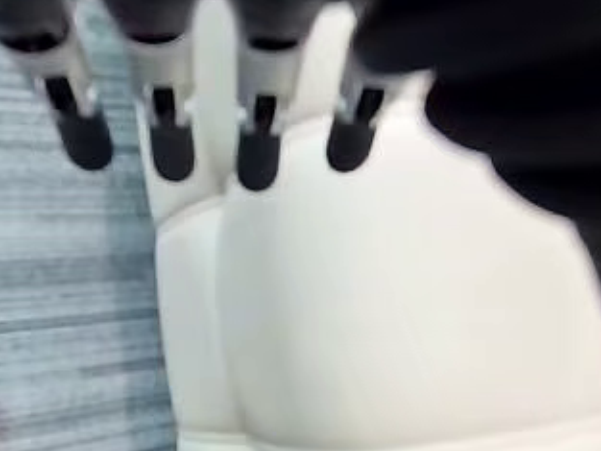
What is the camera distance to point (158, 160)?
0.18 m

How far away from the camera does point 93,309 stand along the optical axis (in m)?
0.62

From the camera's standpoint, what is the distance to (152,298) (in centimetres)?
65.8

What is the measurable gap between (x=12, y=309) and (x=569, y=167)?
60.3cm

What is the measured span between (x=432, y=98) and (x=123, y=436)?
2.011 ft

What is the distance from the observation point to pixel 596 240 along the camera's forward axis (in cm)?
10.1

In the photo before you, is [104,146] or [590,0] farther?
[104,146]

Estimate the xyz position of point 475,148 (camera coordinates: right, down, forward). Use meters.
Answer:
(0.027, -0.011, 0.096)

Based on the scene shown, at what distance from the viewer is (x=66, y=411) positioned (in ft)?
1.91

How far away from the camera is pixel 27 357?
0.57 m

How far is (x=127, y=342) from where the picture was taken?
63.2 cm

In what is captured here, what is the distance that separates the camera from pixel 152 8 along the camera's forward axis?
7.9cm

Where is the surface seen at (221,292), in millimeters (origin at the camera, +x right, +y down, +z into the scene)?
(-63, 54, 453)

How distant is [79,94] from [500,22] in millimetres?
99

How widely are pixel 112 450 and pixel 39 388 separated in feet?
0.35

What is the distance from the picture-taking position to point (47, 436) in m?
0.57

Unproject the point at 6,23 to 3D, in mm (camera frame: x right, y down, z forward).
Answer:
(-43, -30, 85)

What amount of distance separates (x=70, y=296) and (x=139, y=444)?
0.605 feet

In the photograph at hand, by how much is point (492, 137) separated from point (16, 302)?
59.8 cm
